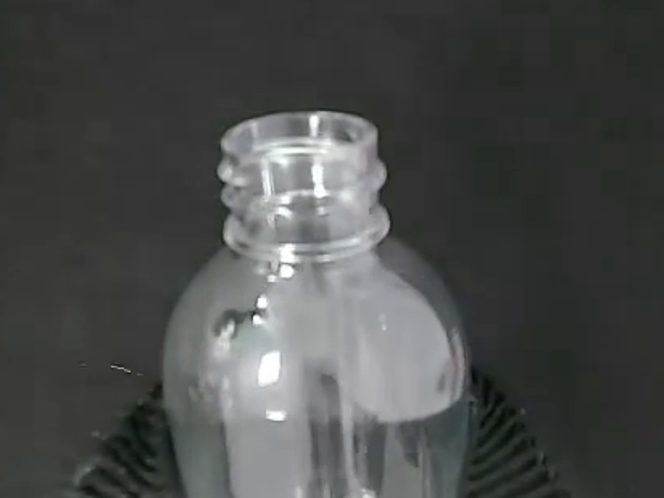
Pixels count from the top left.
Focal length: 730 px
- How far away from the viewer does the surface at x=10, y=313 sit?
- The surface at x=10, y=313 sits 20.7cm from the camera.
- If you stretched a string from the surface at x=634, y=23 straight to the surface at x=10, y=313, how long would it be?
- The surface at x=634, y=23 and the surface at x=10, y=313 are 19.1cm apart.
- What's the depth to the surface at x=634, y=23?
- In this image, the depth of the surface at x=634, y=23 is roughly 20.5cm.
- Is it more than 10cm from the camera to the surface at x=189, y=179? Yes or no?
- Yes.
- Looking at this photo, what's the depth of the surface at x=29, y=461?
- The surface at x=29, y=461 lies at roughly 21.4cm from the camera.
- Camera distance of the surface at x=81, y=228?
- Looking through the camera, the surface at x=81, y=228 is about 20.5cm away.
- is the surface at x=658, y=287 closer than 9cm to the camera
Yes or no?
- No.
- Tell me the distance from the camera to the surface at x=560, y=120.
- The depth of the surface at x=560, y=120 is 20.8cm.
